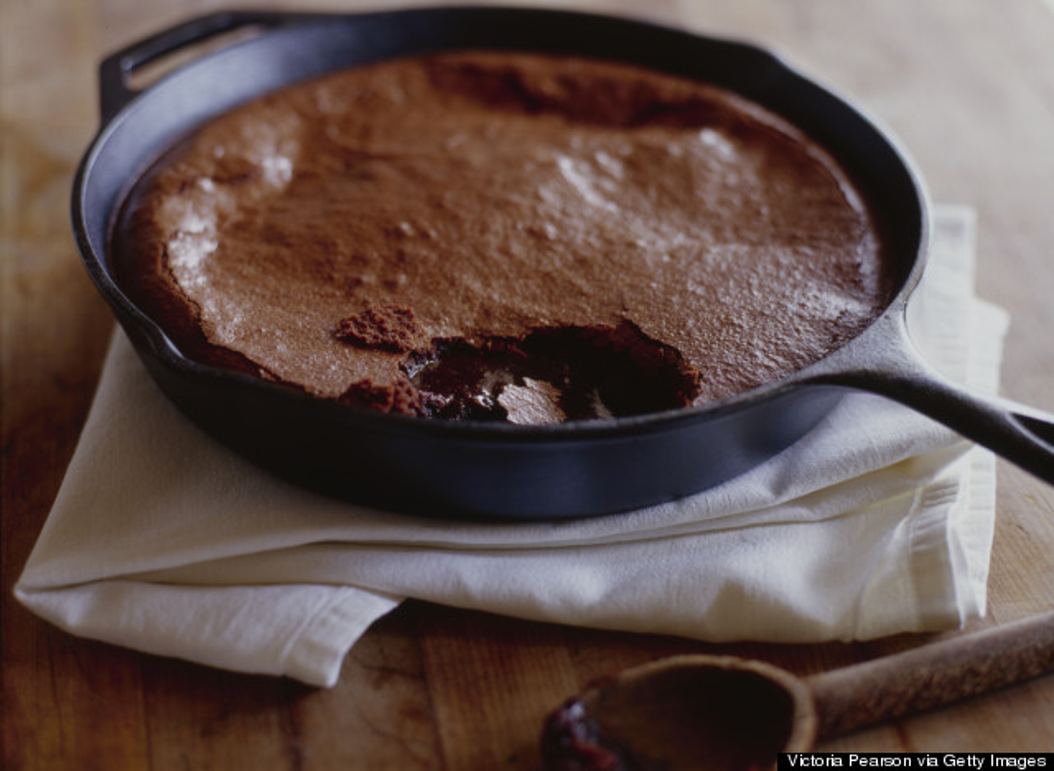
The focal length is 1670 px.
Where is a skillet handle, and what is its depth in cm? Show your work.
Location: (167, 46)
Edge pixels: (99, 86), (293, 14)
Span in pixels = sqrt((293 - 99)^2 + (86 - 14)^2) = 207 px
Real span ≈ 8.1 cm
Distance from the camera = focal length * real span / span in pixels = 1670 * 8.1 / 207 = 65.3 cm
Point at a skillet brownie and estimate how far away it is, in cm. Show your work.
Location: (501, 242)
Edge pixels: (112, 236), (883, 256)
Span in pixels = sqrt((883 - 112)^2 + (256 - 236)^2) = 771 px
Real span ≈ 27.3 cm
Distance from the camera = focal length * real span / span in pixels = 1670 * 27.3 / 771 = 59.1 cm
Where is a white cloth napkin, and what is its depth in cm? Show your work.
Location: (633, 570)
Edge pixels: (23, 579), (987, 496)
Span in pixels = sqrt((987 - 23)^2 + (579 - 496)^2) = 968 px
Real span ≈ 29.6 cm
Distance from the camera = focal length * real span / span in pixels = 1670 * 29.6 / 968 = 51.1 cm
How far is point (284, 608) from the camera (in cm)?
49.9
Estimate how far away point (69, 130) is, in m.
0.737
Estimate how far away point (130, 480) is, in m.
0.532
